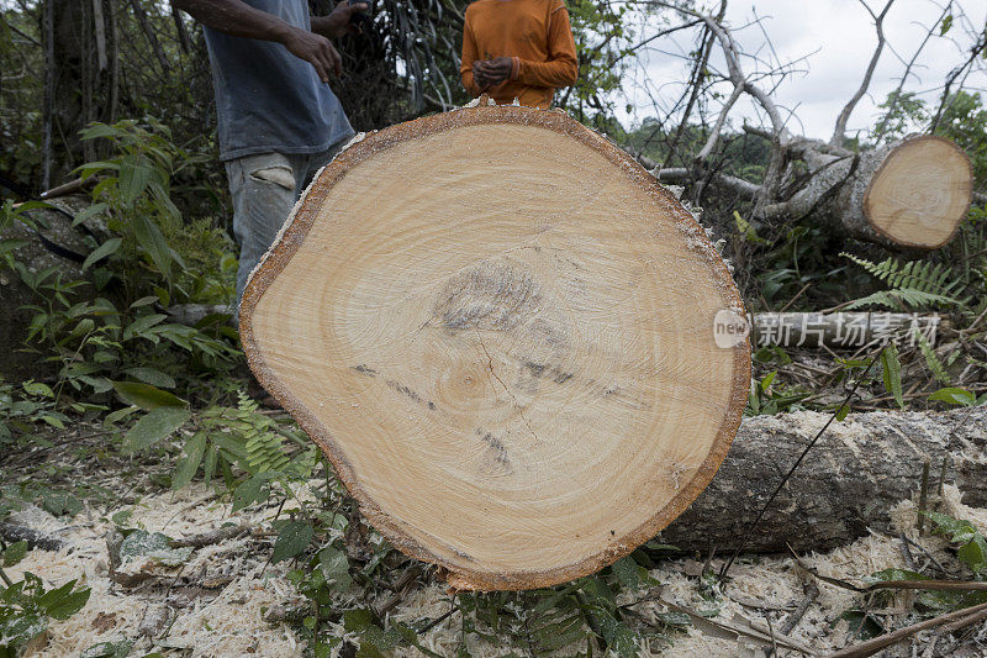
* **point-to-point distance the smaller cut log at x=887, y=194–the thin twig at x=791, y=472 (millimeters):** 1552
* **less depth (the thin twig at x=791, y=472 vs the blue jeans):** thin twig
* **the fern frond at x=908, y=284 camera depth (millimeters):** 2177
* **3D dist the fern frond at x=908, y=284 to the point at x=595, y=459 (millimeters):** 1685
